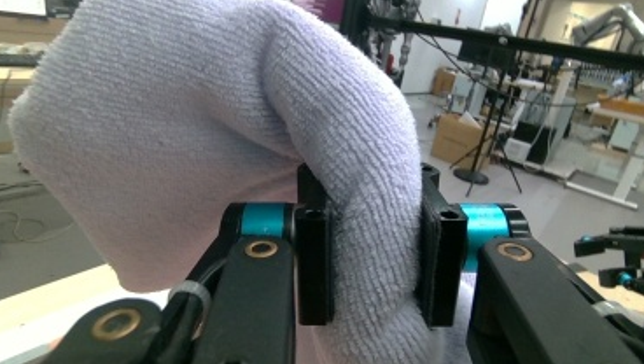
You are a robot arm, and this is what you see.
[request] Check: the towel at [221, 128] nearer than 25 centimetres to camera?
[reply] yes
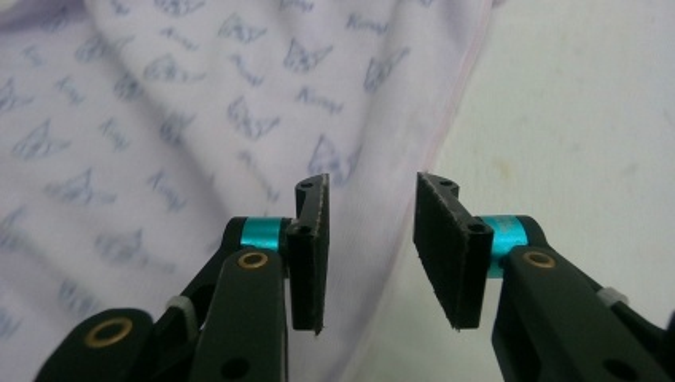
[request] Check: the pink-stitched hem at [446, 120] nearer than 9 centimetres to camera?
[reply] no
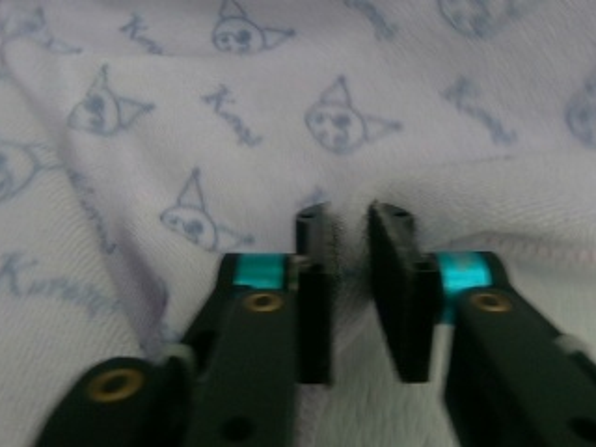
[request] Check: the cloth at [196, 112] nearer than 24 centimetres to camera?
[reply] yes
